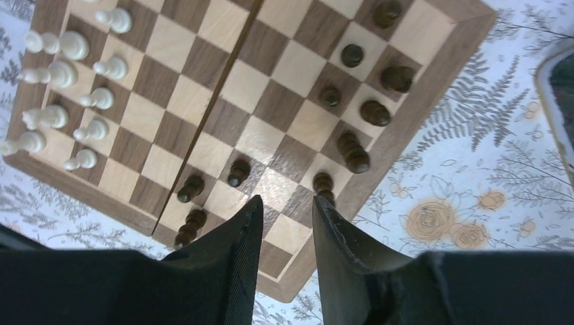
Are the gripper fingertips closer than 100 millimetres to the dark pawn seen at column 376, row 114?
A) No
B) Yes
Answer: B
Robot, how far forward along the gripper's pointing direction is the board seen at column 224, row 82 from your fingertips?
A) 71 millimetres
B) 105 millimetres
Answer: B
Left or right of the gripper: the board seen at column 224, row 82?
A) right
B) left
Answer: B
